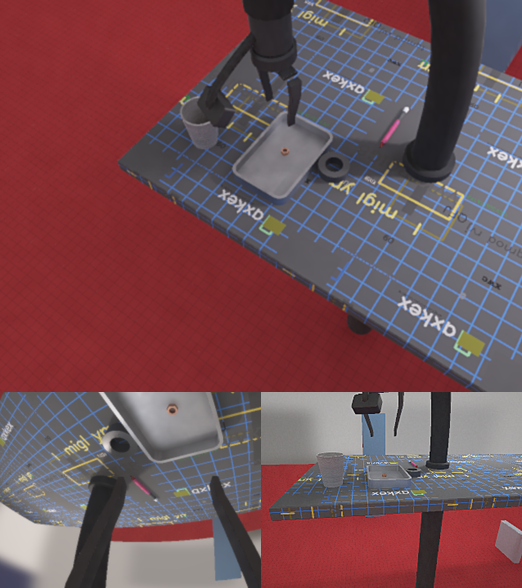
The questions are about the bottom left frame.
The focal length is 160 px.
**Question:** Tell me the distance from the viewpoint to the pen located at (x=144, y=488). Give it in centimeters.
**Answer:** 35.8 centimeters

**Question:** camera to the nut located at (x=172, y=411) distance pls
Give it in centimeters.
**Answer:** 18.1 centimeters

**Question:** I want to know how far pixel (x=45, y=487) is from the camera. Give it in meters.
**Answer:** 0.499 meters

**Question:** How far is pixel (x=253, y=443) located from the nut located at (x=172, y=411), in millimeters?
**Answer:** 146 millimeters

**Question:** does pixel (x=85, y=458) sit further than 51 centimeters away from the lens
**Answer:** no

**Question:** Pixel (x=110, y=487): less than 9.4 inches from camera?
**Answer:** no

